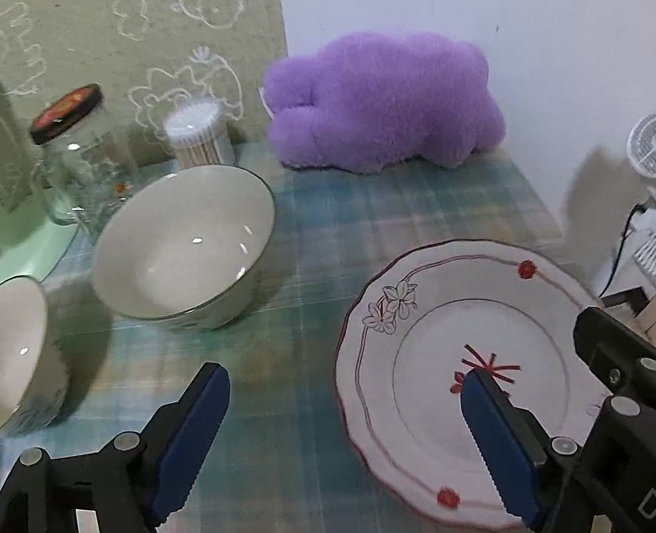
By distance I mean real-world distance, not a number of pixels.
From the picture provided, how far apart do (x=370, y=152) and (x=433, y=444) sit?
236 mm

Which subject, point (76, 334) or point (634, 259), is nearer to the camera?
point (76, 334)

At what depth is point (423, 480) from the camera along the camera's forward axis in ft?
0.49

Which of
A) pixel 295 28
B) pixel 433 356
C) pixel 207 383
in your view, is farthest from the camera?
pixel 295 28

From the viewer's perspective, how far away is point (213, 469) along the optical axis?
0.18 meters

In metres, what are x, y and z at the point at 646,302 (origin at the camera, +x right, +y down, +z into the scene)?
(1.051, 0.117, 0.861)

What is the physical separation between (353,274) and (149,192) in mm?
160

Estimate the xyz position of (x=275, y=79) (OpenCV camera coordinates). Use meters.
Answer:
(-0.050, -0.172, 0.302)

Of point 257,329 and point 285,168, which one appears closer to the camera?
point 257,329

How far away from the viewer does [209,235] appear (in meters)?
0.25

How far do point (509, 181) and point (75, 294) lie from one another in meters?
0.42

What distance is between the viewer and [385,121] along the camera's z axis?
28.9 centimetres

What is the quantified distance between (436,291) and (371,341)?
2.29 inches

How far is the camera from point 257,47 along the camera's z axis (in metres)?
0.31

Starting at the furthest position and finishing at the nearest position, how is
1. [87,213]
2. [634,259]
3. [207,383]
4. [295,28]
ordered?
[634,259] > [295,28] > [87,213] > [207,383]

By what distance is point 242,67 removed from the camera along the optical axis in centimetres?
32.4

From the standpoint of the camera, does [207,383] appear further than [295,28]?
No

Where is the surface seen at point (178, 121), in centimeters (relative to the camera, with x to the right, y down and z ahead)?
(-13.7, -13.1, 29.3)

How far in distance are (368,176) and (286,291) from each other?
0.14m

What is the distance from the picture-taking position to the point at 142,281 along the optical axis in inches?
8.91

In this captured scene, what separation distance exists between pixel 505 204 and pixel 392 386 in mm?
193

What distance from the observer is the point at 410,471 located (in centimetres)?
15.3

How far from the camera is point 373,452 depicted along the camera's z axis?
6.13 inches
